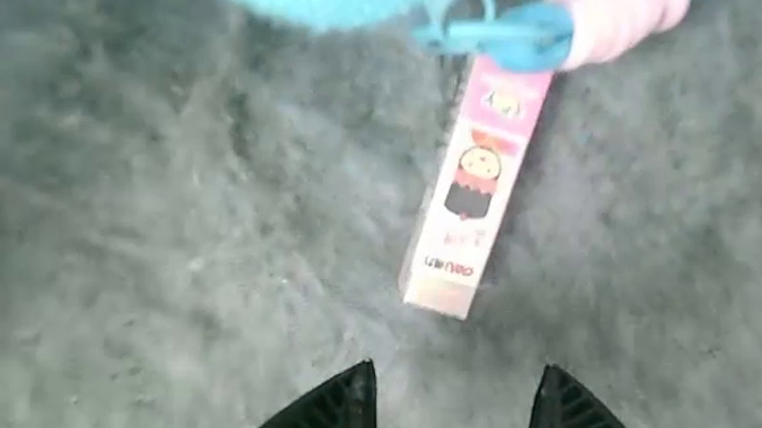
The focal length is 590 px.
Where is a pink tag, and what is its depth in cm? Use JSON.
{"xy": [462, 214], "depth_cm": 12.9}
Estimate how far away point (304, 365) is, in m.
0.15
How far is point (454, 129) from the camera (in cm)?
12.6
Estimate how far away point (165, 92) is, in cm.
13.3
